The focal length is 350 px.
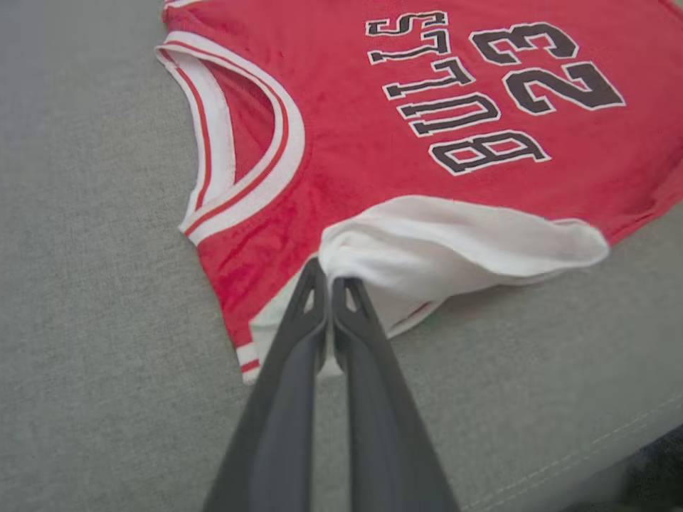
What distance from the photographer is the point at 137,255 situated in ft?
0.579

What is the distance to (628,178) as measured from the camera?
223mm

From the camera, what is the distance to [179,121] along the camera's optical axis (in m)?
0.211

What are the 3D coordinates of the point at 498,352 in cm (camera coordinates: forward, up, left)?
(18.2, -4.8, -7.9)

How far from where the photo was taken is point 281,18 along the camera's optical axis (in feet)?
0.850

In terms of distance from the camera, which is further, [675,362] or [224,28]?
[224,28]

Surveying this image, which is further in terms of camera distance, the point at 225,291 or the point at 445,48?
the point at 445,48

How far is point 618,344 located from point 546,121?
14.2cm

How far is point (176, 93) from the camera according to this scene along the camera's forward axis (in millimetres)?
221

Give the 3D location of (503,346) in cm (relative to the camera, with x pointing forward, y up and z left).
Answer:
(18.3, -4.6, -8.2)

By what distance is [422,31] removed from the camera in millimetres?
259

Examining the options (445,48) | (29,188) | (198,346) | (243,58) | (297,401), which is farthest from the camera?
(445,48)

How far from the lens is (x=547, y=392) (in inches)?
7.05

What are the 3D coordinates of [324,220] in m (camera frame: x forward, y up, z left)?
(0.189, 0.020, 0.009)

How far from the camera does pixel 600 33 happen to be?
27.9 centimetres

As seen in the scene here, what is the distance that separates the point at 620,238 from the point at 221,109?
0.838ft

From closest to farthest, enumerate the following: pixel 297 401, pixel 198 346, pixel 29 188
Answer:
pixel 297 401 < pixel 198 346 < pixel 29 188

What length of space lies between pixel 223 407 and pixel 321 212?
10.9cm

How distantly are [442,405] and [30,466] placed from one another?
19.0cm

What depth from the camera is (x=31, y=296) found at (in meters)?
0.164

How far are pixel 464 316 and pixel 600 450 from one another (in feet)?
0.296

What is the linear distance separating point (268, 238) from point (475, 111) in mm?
160

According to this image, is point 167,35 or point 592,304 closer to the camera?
point 592,304
